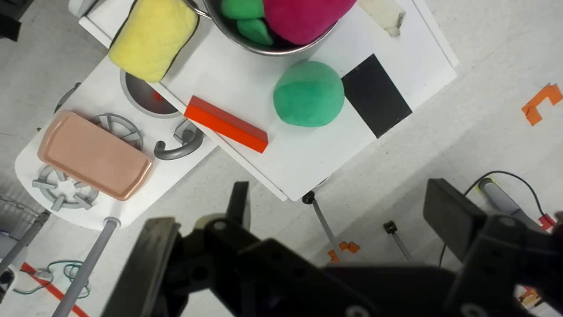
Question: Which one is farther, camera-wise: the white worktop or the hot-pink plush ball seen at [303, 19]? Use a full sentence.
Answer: Between the white worktop and the hot-pink plush ball seen at [303, 19], the more distant from the lens is the white worktop.

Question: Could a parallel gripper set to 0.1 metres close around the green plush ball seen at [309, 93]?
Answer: yes

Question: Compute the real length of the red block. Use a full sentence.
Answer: The span of the red block along its longest direction is 0.089 metres.

